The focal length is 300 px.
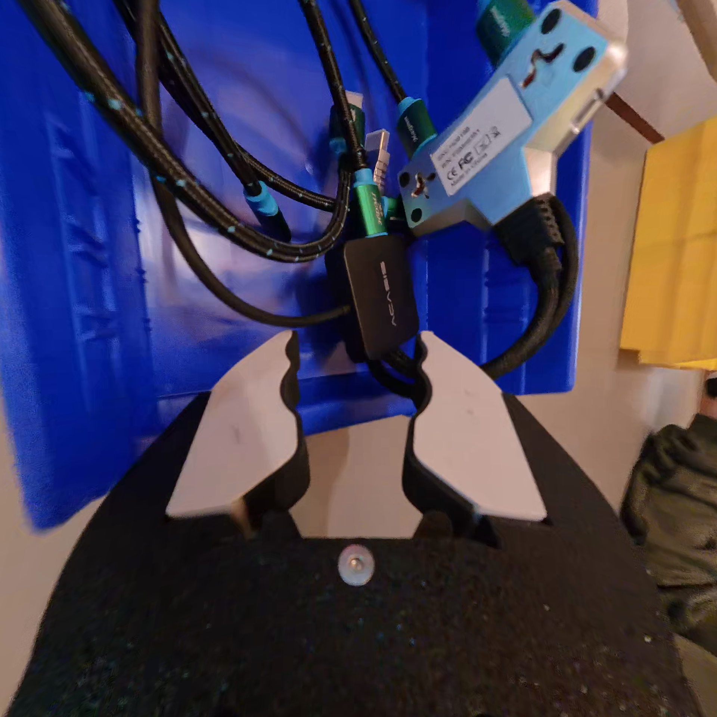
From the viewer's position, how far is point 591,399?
39.0 centimetres

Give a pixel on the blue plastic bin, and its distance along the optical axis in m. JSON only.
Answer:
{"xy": [97, 271], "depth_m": 0.094}

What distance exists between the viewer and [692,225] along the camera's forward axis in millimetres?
352

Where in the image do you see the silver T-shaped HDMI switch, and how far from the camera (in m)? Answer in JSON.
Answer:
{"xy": [504, 128], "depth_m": 0.131}

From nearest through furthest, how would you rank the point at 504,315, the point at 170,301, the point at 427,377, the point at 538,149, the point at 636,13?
1. the point at 427,377
2. the point at 538,149
3. the point at 170,301
4. the point at 504,315
5. the point at 636,13

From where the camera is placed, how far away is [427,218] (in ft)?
0.532

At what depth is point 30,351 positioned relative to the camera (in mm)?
62

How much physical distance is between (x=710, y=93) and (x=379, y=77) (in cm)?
66.7

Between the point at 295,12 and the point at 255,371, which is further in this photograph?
the point at 295,12

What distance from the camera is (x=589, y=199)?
0.343 meters

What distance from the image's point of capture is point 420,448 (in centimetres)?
7.3

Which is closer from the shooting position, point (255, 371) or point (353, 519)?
point (255, 371)

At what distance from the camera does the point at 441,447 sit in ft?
0.242

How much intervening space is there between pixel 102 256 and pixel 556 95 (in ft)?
0.578

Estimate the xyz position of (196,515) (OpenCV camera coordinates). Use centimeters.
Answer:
(-3.2, 3.1, 6.0)

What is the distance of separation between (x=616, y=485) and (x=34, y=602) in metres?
0.632

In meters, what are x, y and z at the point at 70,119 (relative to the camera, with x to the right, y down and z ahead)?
(-0.082, -0.068, 0.085)

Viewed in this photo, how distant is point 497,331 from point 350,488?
0.494 feet

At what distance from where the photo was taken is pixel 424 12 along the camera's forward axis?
0.213m
